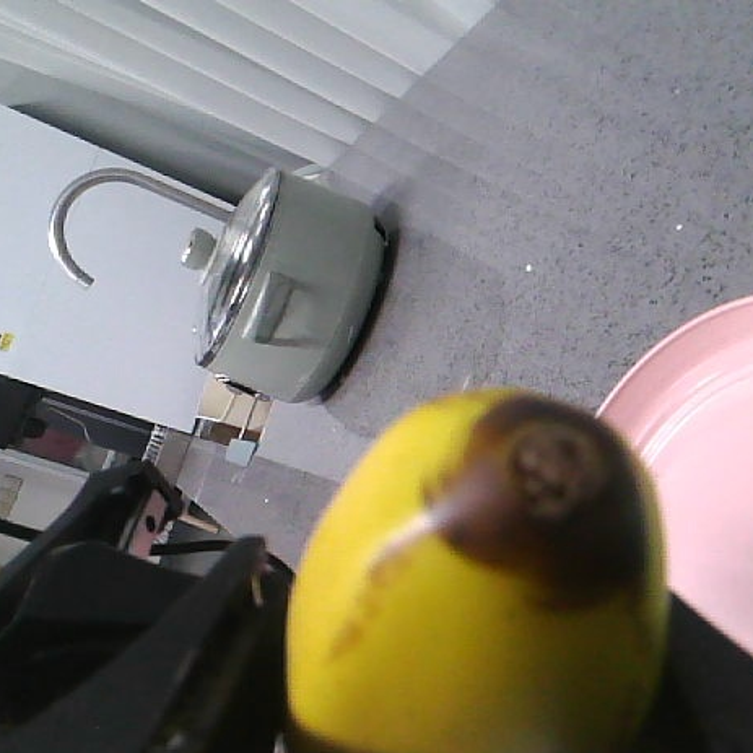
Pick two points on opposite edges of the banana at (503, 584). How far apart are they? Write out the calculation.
Physical size ≈ 3.5 cm
Edge pixels: (295, 584), (664, 584)
Size in the image = 664 - 295 = 369 px
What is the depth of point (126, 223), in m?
1.557
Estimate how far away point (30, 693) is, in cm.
15.0
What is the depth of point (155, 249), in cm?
158.2
